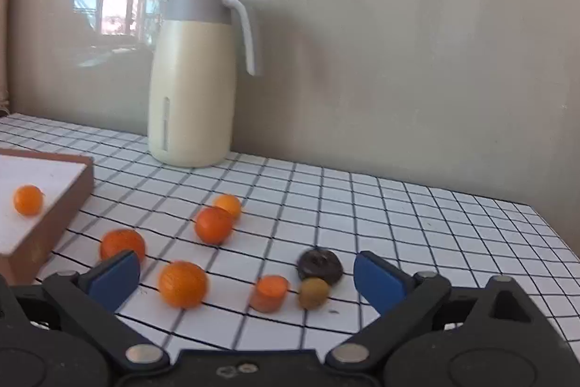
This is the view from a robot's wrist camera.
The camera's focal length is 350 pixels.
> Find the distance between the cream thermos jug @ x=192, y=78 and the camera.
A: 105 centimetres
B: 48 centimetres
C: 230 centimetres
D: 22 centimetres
B
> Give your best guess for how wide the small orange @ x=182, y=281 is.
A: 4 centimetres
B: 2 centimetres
A
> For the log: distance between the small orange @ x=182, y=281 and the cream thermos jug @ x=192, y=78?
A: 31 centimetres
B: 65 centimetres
A
